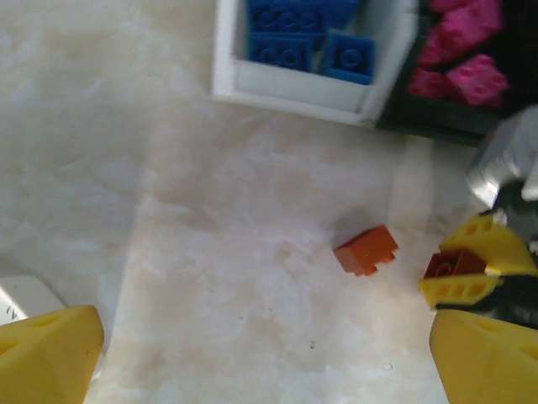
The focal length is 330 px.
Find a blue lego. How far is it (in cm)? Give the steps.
Location: (348, 58)
Edge pixels: (325, 52), (373, 63)
Apparent size = √((373 - 325)² + (63 - 52)²) = 49 px
True size ≈ 3.5 cm
Distance = focal length × true size / apparent size = 330 × 3.5 / 49 = 23.6 cm
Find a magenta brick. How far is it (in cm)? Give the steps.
Location: (475, 82)
Edge pixels: (463, 63), (486, 103)
Apparent size = √((486 - 463)² + (103 - 63)²) = 46 px
True size ≈ 3.5 cm
Distance = focal length × true size / apparent size = 330 × 3.5 / 46 = 25.1 cm
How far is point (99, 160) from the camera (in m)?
0.241
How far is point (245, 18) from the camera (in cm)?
24.5
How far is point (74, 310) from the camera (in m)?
0.085
